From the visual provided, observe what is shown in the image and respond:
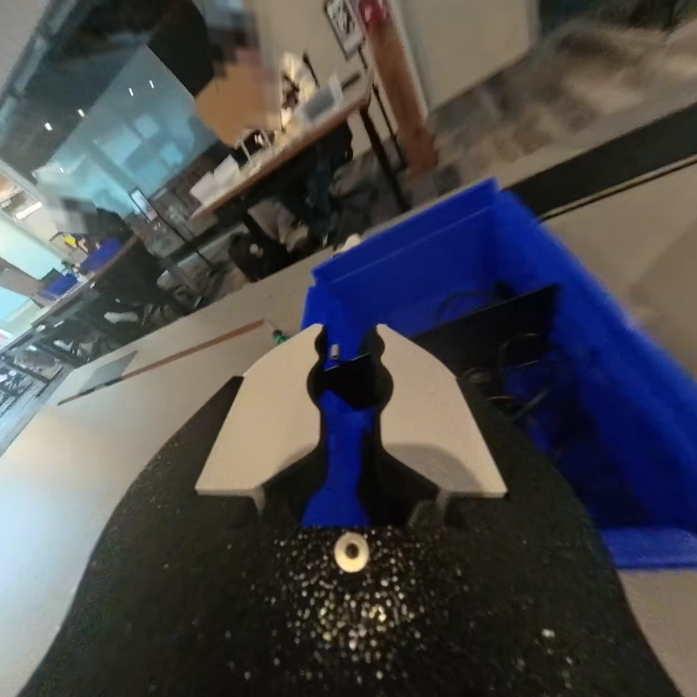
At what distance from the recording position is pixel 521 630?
4.1 centimetres

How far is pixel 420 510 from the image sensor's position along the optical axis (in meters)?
0.059

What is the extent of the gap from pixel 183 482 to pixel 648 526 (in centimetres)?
24.0

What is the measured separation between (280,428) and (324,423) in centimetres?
1.1

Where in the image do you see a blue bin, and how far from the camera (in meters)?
(588,377), 0.193 meters

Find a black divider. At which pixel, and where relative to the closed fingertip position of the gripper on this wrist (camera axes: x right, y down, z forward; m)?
(505, 324), offset (0.118, -0.009, 0.078)

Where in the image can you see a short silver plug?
[334, 351]

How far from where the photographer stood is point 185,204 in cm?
399.4

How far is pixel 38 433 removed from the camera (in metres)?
0.859

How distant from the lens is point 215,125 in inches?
58.31

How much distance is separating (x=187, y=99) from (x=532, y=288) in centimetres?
438.7

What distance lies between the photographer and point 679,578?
0.153 m

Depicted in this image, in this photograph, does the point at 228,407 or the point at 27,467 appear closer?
the point at 228,407

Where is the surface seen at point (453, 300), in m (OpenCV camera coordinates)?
(0.125, -0.058, 0.347)

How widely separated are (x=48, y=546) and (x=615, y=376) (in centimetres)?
75.6

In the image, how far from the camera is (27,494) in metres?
0.627

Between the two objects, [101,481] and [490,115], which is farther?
[490,115]

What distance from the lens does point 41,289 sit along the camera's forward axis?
245.1 cm

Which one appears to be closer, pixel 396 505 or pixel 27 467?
pixel 396 505

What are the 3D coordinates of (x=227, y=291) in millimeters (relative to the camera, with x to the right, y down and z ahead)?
(-1201, -565, 2910)
